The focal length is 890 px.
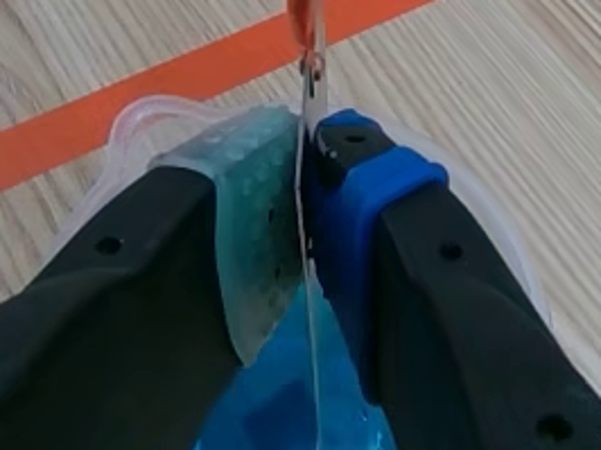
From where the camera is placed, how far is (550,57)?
11.88 inches

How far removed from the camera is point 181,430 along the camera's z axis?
10.1 cm

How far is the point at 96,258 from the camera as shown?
0.295 ft

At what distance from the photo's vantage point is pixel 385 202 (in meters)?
0.097

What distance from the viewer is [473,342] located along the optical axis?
0.074 meters

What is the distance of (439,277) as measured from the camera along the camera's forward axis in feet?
0.273

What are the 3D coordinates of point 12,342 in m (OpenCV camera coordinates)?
(-0.023, 0.009, 0.075)

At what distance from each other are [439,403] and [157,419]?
1.22 inches

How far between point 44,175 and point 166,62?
0.054 metres

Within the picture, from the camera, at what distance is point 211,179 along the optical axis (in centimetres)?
10.2

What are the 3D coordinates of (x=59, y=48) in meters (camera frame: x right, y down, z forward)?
(-0.078, -0.058, 0.294)

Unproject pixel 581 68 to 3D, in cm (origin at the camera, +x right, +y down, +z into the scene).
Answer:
(9.9, -5.5, 30.0)

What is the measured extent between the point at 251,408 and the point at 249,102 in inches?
4.08

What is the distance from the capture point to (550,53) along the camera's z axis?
0.994ft

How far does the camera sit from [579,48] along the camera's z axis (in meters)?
0.305
